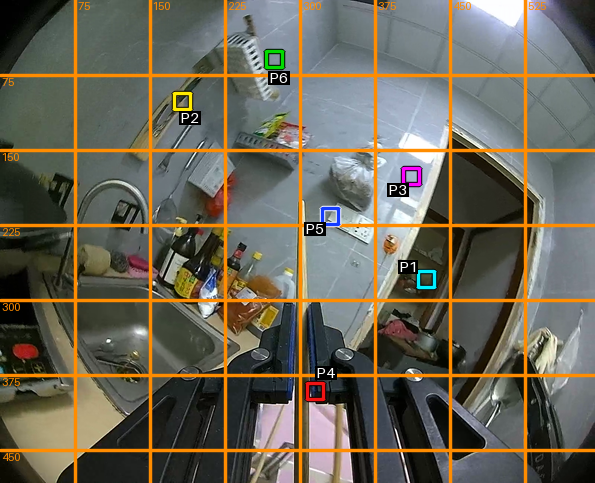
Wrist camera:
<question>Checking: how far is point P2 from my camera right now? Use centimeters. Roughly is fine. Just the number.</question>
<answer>47</answer>
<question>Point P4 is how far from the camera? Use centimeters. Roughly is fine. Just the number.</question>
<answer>6</answer>
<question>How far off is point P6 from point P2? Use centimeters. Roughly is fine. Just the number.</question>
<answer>47</answer>
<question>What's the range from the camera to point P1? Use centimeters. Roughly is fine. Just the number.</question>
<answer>199</answer>
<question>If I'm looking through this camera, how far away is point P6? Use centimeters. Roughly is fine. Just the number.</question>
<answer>68</answer>
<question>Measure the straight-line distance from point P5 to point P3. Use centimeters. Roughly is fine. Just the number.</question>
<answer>38</answer>
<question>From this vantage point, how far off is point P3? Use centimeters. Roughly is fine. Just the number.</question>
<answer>81</answer>
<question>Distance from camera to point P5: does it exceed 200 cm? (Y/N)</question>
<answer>N</answer>
